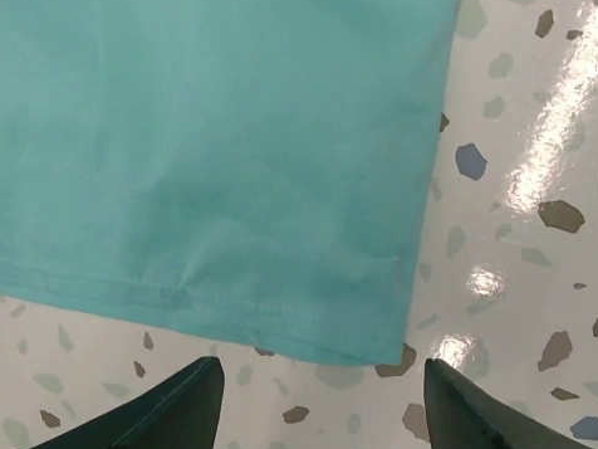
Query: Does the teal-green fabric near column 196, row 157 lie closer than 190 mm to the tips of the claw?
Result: Yes.
